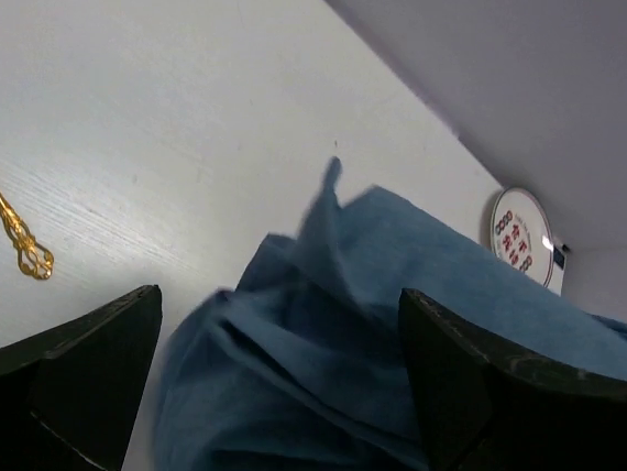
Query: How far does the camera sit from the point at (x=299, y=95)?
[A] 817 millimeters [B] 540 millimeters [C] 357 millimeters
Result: B
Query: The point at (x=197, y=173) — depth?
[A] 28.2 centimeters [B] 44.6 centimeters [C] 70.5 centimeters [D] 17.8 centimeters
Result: B
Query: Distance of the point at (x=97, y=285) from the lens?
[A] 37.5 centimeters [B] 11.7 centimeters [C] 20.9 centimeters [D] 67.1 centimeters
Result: A
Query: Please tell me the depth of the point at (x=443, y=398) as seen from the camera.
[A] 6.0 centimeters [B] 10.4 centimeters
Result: B
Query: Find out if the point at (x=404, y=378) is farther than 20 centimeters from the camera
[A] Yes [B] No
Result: B
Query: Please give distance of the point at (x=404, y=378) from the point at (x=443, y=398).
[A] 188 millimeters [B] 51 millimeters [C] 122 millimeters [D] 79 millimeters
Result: B
